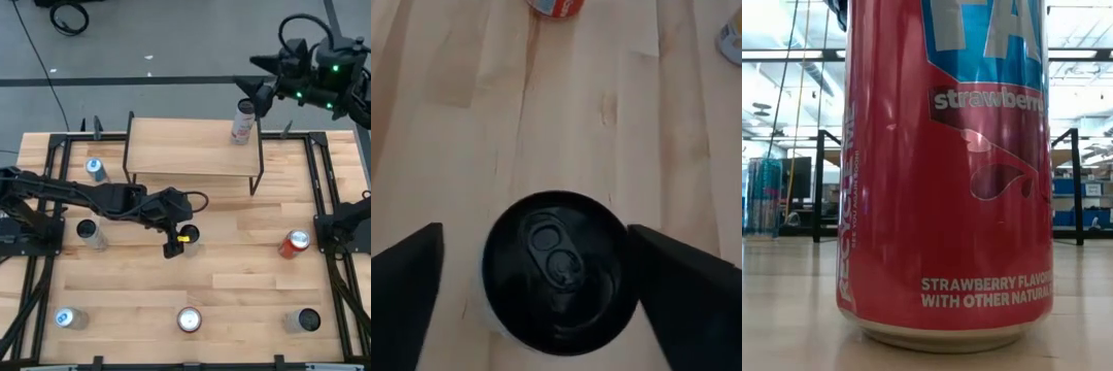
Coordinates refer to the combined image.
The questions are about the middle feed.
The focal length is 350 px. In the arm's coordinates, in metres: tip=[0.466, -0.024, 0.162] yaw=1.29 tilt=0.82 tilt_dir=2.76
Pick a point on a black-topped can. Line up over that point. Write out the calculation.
Black-topped can: pixel (560, 267)
Where the gripper would land: (536, 252)
Error right in the image ≈ 0.009 m
Error up in the image ≈ -0.006 m
Image right, in the arm's axes = (cos(yaw), sin(yaw)) = (cos(1.29), sin(1.29)) = (0.277, 0.961)
Image up, in the arm's axes = (-sin(yaw), cos(yaw)) = (-0.961, 0.277)
Move = error right × image right + error up × image up = 0.009 × (0.277, 0.961) + (-0.006) × (-0.961, 0.277) = (0.008, 0.007) m
New position = tip + move = (0.466, -0.024) + (0.008, 0.007) = (0.474, -0.017) m
Distance to move = √(0.008² + 0.007²) = 0.011 m
Lined up already (within 0.02 m)? 0.011 < 0.02, so yes
